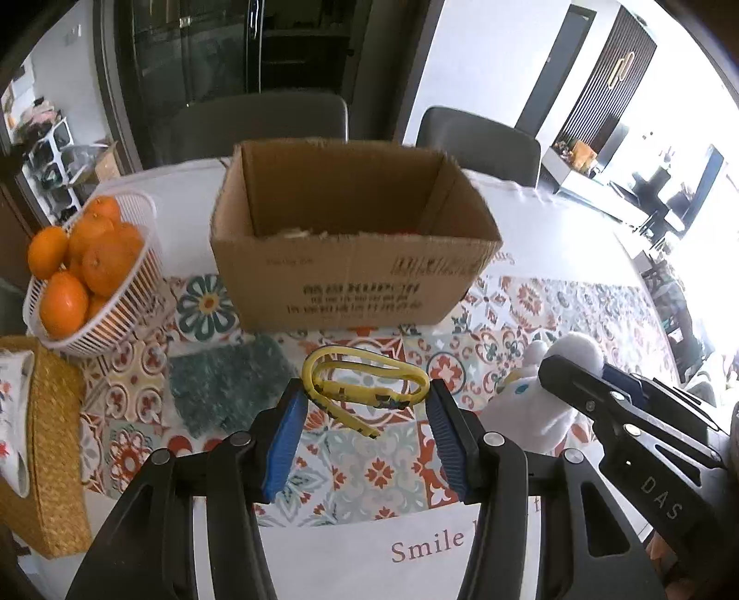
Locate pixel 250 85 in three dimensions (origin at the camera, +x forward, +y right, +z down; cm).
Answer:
(92.9, -54.8, -108.0)

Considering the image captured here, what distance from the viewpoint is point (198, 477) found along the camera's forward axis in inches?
2.42

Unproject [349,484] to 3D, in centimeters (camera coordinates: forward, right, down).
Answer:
(24.2, -1.6, 16.7)

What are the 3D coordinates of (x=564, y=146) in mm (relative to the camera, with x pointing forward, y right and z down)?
(1774, 1802, -1525)

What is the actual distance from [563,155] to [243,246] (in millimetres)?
2824

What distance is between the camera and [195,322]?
29.3 centimetres

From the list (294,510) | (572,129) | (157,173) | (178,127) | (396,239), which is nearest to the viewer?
(396,239)

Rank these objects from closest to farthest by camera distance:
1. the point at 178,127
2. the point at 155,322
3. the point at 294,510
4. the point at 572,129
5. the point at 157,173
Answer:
the point at 294,510 → the point at 155,322 → the point at 178,127 → the point at 157,173 → the point at 572,129

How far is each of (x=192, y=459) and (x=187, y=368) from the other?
20.7 centimetres

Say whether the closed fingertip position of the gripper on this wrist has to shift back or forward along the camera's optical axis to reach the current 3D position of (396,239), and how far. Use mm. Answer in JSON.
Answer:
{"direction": "forward", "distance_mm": 62}

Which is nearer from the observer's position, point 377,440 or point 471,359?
point 377,440

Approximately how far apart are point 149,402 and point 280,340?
17.5 cm

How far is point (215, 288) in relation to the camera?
319 mm

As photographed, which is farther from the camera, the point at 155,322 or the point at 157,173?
the point at 157,173

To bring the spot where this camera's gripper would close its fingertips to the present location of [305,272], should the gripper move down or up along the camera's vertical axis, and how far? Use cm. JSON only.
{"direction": "up", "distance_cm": 6.7}

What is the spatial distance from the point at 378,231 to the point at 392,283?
0.166m

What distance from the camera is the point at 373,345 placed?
0.318 m

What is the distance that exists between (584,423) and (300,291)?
42.9 centimetres

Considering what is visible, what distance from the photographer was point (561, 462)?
62 millimetres

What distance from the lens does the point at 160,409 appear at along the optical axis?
0.237m

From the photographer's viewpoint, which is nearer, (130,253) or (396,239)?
(396,239)

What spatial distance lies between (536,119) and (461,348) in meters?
3.138

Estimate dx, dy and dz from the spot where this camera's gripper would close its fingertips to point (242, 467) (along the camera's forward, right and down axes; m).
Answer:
(-0.064, -0.035, 0.009)

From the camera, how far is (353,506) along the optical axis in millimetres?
231

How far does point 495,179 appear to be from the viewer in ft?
1.840

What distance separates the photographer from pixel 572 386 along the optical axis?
10.4 centimetres

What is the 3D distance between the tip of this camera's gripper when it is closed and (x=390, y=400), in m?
0.024
